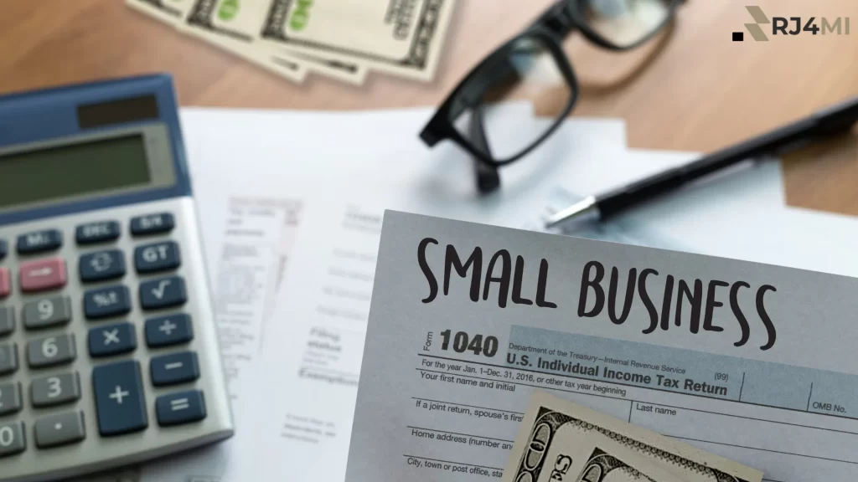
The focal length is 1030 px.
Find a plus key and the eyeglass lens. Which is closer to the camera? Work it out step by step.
Plus key: pixel (119, 398), depth ≈ 30.7 cm
Eyeglass lens: pixel (504, 88), depth ≈ 37.5 cm
Comparison: 30.7 < 37.5
Answer: plus key
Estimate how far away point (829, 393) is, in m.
0.271
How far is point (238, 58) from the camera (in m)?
0.380
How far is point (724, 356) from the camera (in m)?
0.271
